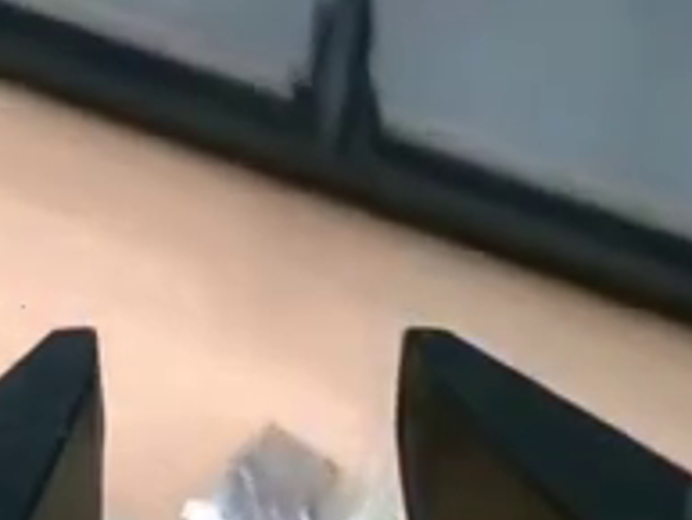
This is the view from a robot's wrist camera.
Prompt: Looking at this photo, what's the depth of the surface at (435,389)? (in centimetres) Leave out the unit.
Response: 9.7

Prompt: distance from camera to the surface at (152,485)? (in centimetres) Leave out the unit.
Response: 28.5

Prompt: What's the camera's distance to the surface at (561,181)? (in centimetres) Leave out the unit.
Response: 32.9

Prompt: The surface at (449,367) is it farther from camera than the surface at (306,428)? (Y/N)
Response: N.

